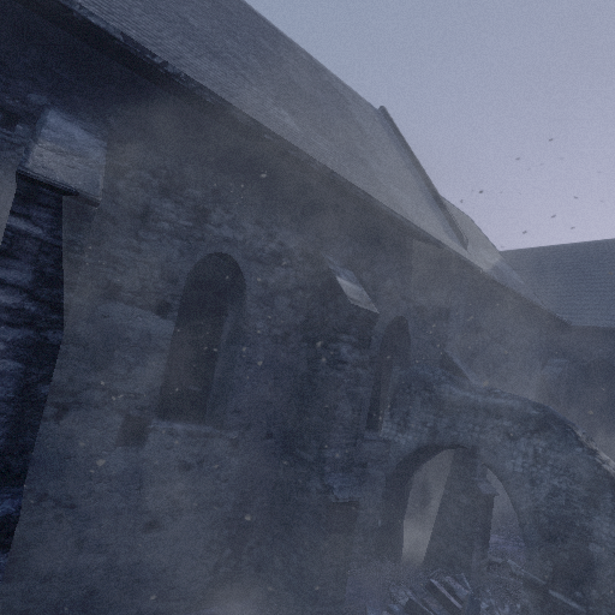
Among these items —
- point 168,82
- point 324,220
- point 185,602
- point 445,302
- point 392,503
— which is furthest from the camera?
point 445,302

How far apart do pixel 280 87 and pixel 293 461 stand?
24.6ft

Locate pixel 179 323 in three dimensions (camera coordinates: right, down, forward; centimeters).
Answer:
(-196, 25, 582)

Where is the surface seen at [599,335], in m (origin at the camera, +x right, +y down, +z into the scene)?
(10.98, 1.08, 14.72)

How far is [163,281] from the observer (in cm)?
531

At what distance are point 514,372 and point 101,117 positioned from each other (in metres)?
12.8

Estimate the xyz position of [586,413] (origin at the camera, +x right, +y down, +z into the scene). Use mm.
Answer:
(10478, 4015, 14581)

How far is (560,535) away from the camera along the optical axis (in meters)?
5.34

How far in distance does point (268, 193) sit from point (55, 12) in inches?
129

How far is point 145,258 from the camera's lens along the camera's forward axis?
517 cm

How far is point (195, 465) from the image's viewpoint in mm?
5545

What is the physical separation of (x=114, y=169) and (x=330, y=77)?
31.6 feet

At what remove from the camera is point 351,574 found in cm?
749

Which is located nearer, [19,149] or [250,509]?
[19,149]

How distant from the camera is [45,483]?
4406 millimetres

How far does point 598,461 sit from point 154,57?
25.9 ft

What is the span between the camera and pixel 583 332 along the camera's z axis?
1512 cm

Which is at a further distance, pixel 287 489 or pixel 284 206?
pixel 284 206

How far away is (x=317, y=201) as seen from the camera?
23.1 feet

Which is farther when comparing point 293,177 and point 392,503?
point 392,503

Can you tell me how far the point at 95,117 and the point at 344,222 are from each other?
4298 millimetres

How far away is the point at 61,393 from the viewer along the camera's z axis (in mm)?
4536

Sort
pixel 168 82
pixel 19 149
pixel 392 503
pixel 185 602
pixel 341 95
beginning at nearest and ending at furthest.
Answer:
1. pixel 19 149
2. pixel 168 82
3. pixel 185 602
4. pixel 392 503
5. pixel 341 95
